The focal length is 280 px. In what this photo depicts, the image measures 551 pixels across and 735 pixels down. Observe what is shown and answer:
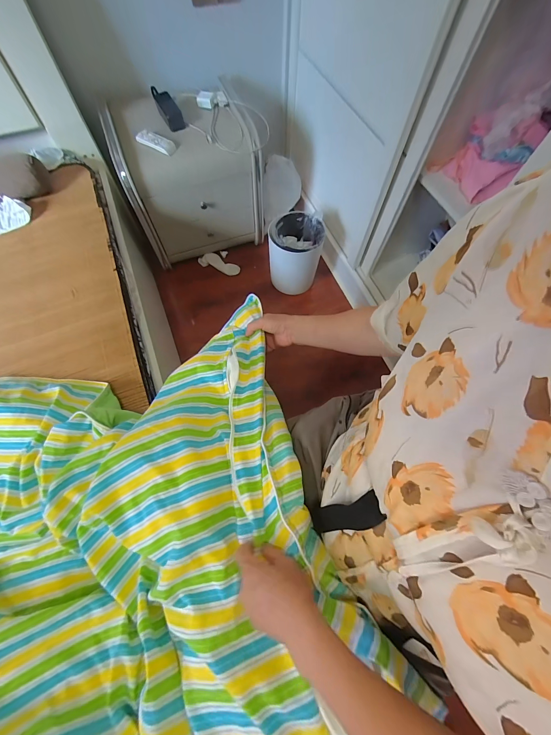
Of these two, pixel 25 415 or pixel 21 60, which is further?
pixel 21 60

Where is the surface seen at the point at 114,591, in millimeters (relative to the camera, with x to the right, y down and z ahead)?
(-255, 355, 447)

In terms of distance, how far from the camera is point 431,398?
239 mm

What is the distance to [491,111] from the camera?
27.50 inches

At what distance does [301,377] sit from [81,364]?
0.746 meters

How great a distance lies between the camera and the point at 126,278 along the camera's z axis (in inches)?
32.25

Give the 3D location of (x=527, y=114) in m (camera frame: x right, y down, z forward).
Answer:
(0.583, -0.585, 0.653)

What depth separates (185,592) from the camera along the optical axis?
1.265ft

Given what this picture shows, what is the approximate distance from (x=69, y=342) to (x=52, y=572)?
0.495 metres

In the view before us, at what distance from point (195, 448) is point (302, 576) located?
0.230 m

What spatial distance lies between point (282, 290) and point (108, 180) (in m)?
0.785

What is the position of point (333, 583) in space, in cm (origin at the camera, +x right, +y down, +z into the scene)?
(8.0, 29.5, 38.7)

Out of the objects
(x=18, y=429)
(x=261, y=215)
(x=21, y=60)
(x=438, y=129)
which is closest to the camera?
(x=18, y=429)

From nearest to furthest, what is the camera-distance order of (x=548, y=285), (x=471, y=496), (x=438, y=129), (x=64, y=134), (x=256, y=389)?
(x=548, y=285) → (x=471, y=496) → (x=256, y=389) → (x=438, y=129) → (x=64, y=134)

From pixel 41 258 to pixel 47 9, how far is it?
26.01 inches

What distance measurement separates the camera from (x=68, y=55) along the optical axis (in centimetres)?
85.8

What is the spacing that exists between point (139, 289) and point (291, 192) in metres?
0.846

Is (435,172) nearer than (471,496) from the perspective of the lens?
No

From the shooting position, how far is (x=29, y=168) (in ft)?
2.785

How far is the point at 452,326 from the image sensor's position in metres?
0.234

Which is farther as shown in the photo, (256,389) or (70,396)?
(70,396)

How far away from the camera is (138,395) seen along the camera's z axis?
651 mm

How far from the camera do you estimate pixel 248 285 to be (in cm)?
133.4
